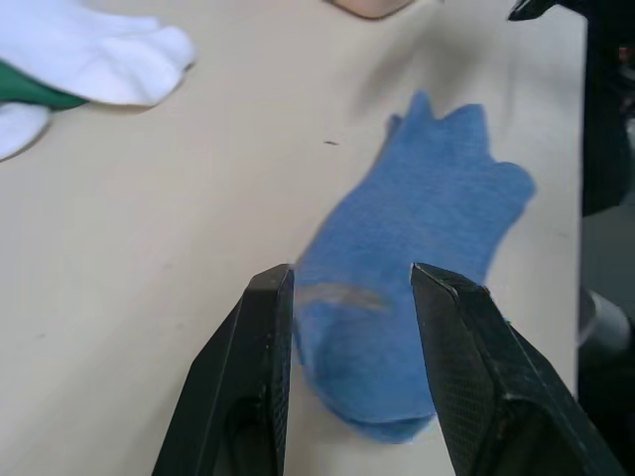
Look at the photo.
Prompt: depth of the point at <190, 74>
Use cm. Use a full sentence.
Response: Seen from the camera, the point at <190, 74> lies at a depth of 24.1 cm.

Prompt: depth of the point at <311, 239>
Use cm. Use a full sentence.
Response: Seen from the camera, the point at <311, 239> lies at a depth of 18.7 cm.

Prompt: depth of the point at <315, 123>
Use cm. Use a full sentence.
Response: Seen from the camera, the point at <315, 123> lies at a depth of 24.1 cm.

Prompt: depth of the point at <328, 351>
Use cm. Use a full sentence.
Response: Seen from the camera, the point at <328, 351> lies at a depth of 15.0 cm.

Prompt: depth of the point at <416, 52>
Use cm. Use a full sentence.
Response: Seen from the camera, the point at <416, 52> lies at a depth of 33.9 cm.

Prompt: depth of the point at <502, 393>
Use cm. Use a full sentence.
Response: Seen from the camera, the point at <502, 393> lies at a depth of 5.7 cm.

